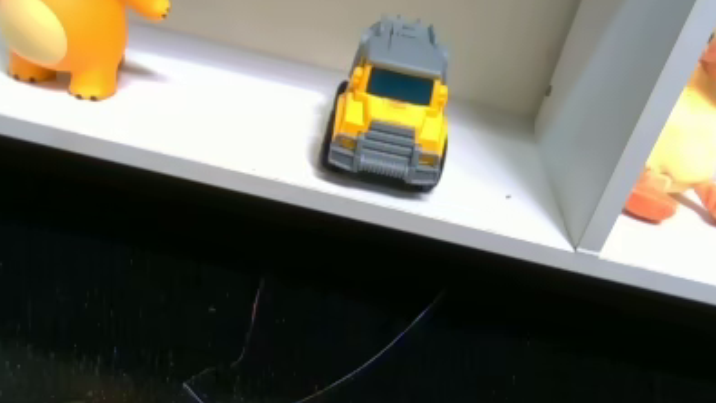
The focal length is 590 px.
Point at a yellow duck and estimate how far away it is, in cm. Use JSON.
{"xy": [689, 149], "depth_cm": 34.6}
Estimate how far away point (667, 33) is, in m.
0.254
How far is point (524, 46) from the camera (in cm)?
43.2
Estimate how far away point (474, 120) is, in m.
0.433
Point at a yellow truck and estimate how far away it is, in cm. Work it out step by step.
Position in the image: (387, 137)
Edges: (340, 88), (445, 111)
Apparent span = sqrt((445 - 340)^2 + (111 - 88)^2) = 107 px
True span ≈ 5.5 cm
Depth = focal length * true span / apparent span = 590 * 5.5 / 107 = 30.3 cm
